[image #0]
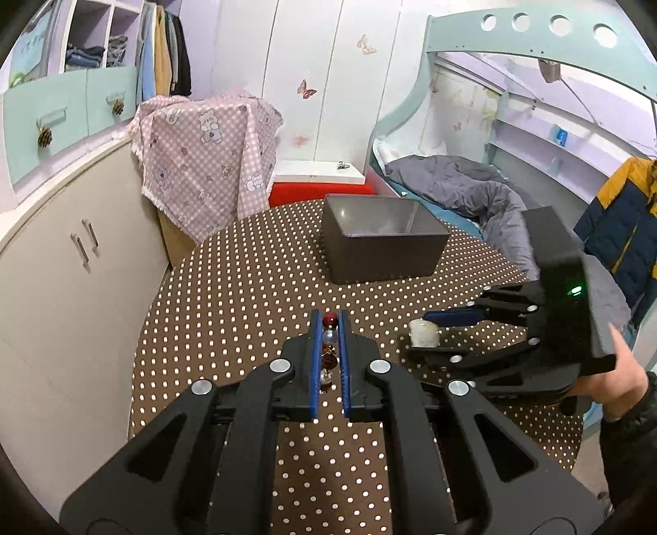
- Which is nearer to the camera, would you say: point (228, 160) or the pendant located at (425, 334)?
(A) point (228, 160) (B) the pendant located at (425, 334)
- B
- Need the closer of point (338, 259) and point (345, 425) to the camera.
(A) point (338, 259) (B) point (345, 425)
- B
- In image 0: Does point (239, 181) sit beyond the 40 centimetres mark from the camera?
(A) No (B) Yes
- B
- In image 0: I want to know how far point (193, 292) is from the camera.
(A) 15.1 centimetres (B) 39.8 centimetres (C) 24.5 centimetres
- C
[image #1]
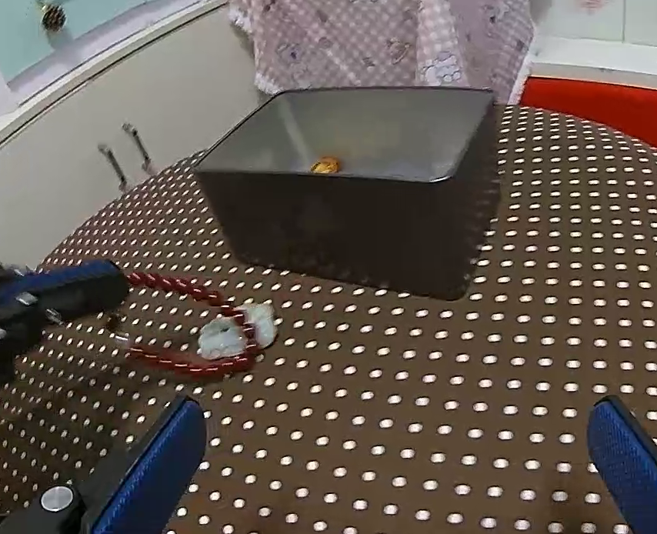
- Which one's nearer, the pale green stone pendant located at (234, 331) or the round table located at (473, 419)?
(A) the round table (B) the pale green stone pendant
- A
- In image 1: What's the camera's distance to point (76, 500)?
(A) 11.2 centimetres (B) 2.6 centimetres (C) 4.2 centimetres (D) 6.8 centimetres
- D
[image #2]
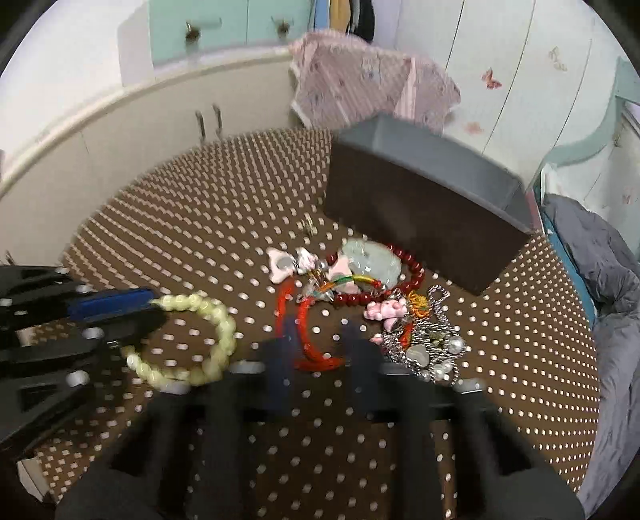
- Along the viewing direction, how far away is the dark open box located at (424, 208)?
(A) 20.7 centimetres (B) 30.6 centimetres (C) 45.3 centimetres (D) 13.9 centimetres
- D
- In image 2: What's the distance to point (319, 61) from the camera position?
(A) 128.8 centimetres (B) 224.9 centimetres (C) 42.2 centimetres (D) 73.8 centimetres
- D
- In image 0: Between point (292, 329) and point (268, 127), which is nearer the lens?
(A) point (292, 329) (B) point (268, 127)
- A
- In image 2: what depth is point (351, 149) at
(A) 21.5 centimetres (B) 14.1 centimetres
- B
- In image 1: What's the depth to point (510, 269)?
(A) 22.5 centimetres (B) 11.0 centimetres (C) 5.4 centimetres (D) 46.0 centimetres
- A
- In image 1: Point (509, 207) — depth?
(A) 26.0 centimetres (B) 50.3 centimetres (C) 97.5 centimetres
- A
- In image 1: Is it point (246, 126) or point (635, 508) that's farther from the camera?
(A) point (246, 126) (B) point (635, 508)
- A
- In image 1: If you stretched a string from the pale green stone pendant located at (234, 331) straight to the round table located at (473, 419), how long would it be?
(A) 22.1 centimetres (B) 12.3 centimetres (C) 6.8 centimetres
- B
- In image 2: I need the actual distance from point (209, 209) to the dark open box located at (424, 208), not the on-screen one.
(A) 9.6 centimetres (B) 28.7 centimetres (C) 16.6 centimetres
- C
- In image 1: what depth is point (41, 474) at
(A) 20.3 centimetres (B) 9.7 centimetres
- A
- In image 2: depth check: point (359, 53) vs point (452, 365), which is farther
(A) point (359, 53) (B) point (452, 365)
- A
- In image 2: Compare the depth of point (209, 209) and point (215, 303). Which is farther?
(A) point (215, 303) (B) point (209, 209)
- B
